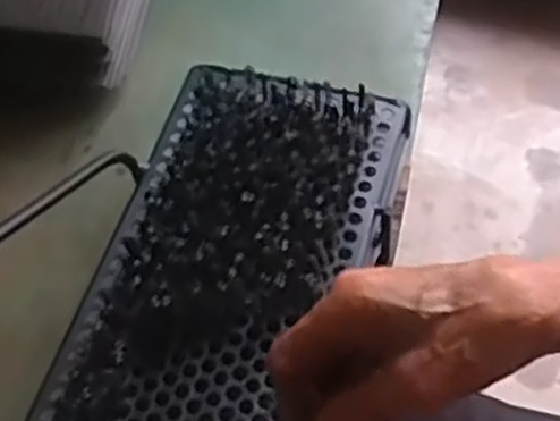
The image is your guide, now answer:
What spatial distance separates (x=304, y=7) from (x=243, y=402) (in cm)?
36.3

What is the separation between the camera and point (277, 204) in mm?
474

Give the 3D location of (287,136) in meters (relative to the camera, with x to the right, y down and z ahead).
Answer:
(0.004, -0.043, 0.499)

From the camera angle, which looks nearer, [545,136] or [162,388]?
[162,388]

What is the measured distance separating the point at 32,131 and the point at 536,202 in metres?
0.880

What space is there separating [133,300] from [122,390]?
0.048 meters

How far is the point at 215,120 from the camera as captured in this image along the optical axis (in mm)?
519

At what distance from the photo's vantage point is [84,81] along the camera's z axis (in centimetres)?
62.6

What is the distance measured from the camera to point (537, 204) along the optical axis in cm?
129.5

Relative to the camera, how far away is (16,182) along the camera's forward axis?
627 millimetres

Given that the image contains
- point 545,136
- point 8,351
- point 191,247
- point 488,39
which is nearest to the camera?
point 191,247

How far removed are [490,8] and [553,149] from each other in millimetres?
392

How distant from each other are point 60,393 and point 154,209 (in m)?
0.115

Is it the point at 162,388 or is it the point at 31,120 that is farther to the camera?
the point at 31,120

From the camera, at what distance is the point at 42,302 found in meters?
0.549

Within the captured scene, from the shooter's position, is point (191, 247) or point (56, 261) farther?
point (56, 261)

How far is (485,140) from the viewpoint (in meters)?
1.375

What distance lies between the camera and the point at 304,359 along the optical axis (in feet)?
1.196

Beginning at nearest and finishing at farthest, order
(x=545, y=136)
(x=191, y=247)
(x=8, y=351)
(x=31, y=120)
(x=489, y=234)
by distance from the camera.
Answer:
1. (x=191, y=247)
2. (x=8, y=351)
3. (x=31, y=120)
4. (x=489, y=234)
5. (x=545, y=136)

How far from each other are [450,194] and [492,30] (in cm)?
45.9

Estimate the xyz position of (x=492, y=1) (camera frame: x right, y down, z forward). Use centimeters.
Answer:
(40.2, -39.3, 162.5)

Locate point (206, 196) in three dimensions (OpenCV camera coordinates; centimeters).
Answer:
(-4.1, -0.7, 47.9)

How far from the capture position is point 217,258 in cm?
45.5
